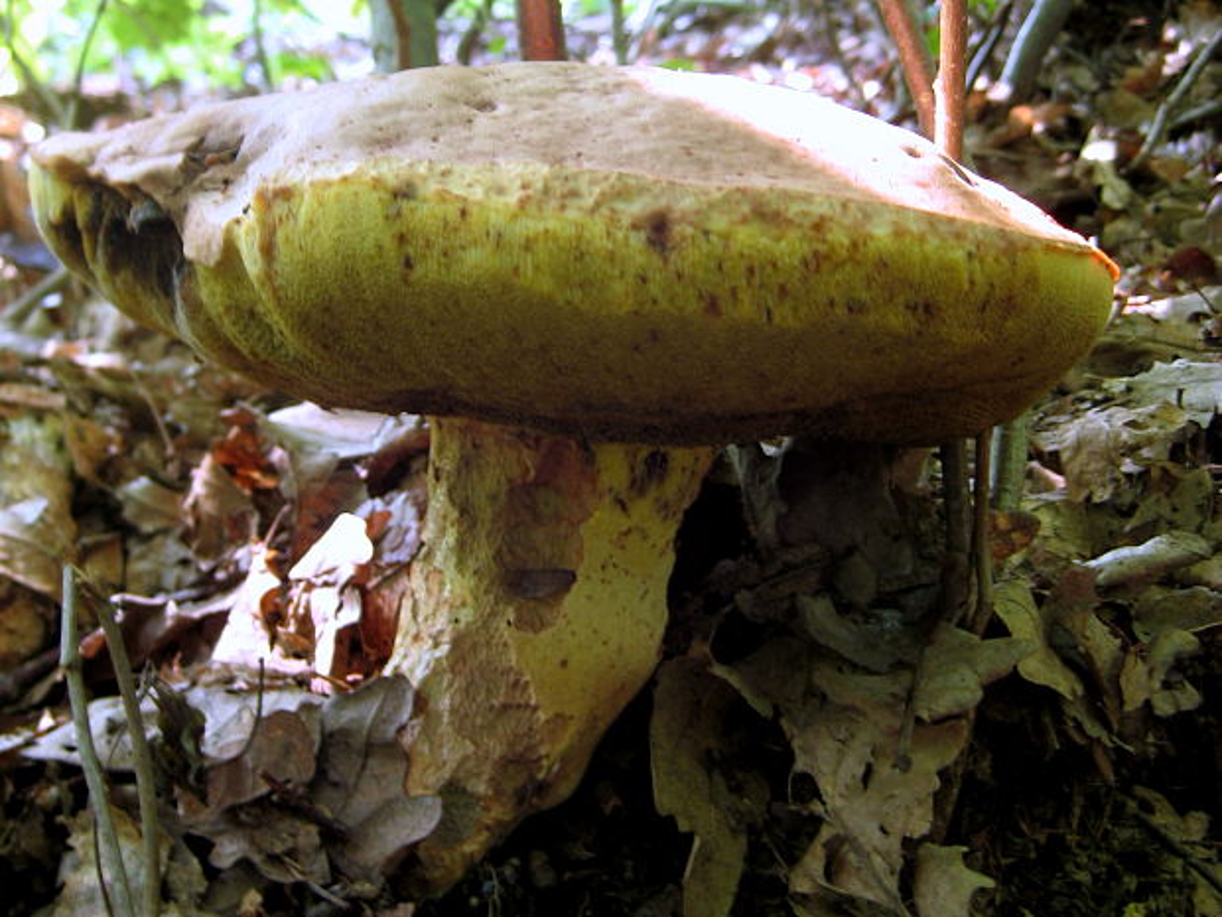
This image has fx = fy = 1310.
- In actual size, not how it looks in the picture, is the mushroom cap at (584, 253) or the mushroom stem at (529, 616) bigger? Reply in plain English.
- Comparing the real dimensions of the mushroom cap at (584, 253) and the mushroom stem at (529, 616), the bigger is the mushroom cap.
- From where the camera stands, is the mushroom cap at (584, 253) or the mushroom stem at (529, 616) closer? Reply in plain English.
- Of the two, the mushroom cap at (584, 253) and the mushroom stem at (529, 616), the one nearest the camera is the mushroom cap.
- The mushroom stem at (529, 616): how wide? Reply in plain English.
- The real-world width of the mushroom stem at (529, 616) is close to 52 mm.
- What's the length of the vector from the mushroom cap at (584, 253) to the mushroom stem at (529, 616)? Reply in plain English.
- The estimated distance from the mushroom stem at (529, 616) to the mushroom cap at (584, 253) is 100 mm.
